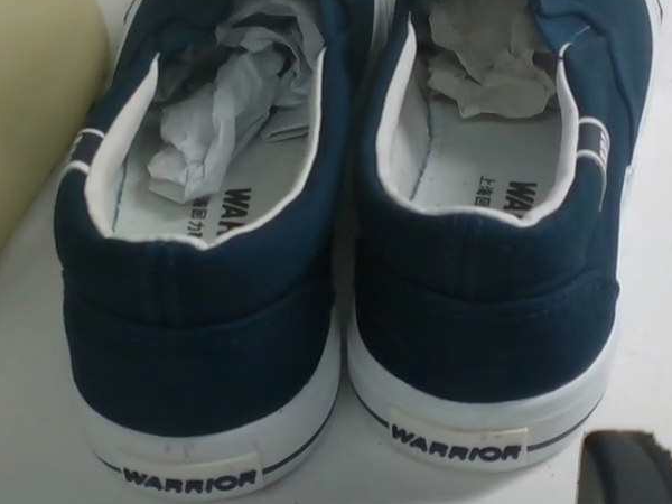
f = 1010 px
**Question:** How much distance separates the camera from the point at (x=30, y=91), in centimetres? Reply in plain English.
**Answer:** From the lens, the point at (x=30, y=91) is about 31.2 centimetres away.

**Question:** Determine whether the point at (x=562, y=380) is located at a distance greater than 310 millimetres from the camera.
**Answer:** No.

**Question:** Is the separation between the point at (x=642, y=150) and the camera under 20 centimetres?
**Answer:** No.

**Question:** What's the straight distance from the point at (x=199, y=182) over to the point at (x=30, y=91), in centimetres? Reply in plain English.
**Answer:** The segment joining the point at (x=199, y=182) and the point at (x=30, y=91) has a length of 6.1 centimetres.

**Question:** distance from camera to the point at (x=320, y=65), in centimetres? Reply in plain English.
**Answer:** Looking through the camera, the point at (x=320, y=65) is about 27.5 centimetres away.

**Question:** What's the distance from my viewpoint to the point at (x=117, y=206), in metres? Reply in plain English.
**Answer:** The camera sees the point at (x=117, y=206) at a depth of 0.275 metres.

